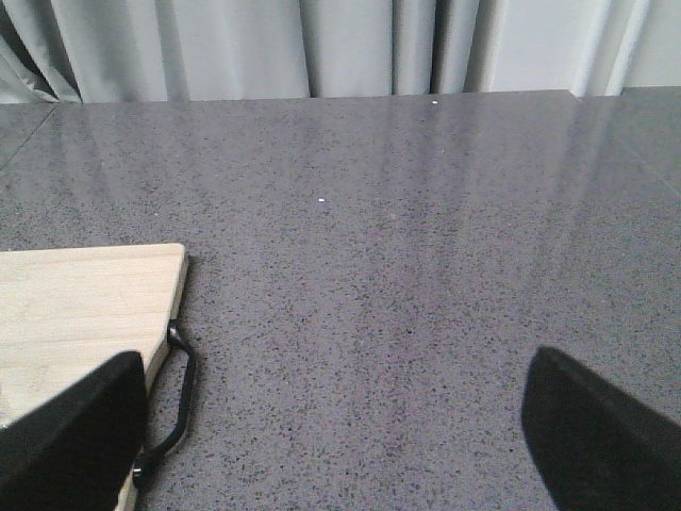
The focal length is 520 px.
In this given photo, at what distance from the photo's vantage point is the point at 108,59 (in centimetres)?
65.4

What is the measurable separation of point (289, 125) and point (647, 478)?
1.968 feet

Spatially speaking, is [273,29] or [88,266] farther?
[273,29]

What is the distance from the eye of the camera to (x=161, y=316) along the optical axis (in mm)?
357

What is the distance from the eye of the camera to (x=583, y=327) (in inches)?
14.92

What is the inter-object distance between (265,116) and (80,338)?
38.6 centimetres

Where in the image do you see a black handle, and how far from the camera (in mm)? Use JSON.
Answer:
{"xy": [190, 381], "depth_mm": 329}

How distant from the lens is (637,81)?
2.384ft

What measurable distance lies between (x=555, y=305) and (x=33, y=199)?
1.565 feet

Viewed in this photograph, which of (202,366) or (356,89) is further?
(356,89)

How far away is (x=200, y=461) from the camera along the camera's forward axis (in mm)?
296

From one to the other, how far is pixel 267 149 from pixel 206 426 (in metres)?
0.346

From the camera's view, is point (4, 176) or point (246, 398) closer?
point (246, 398)

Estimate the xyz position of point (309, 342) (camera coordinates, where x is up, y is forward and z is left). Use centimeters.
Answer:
(-6.8, 36.5, 2.5)

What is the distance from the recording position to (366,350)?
0.359m

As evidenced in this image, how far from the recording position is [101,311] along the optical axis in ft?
1.188

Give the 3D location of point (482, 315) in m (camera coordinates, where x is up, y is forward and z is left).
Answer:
(-0.053, 0.387, -0.102)

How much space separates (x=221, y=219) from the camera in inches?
18.87
